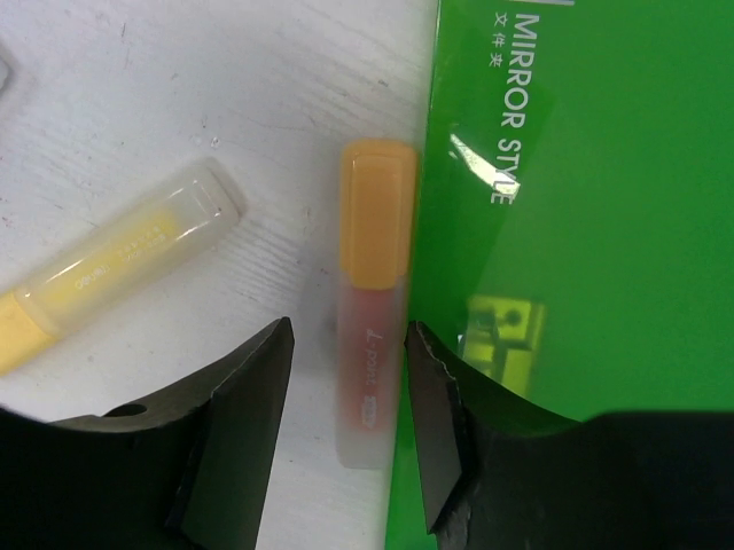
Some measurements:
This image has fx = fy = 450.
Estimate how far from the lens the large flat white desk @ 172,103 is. 14.3cm
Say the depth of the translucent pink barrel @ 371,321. 14.7cm
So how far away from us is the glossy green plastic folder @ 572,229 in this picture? 14.4cm
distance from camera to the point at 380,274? 14.2cm
